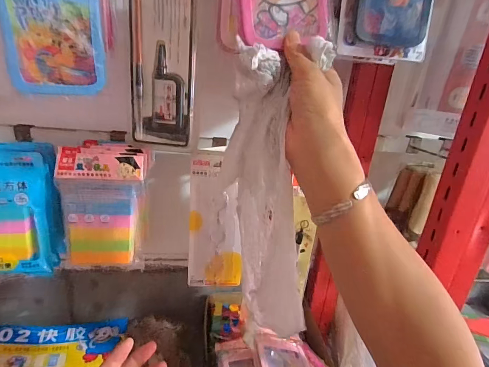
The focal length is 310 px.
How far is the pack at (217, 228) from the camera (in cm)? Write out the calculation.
Opposite edges: (214, 154), (214, 286)
Physical span ≈ 20.9 cm
Span in pixels = 286 - 154 = 132 px
Depth = focal length × physical span / span in pixels = 310 × 20.9 / 132 = 49.1 cm
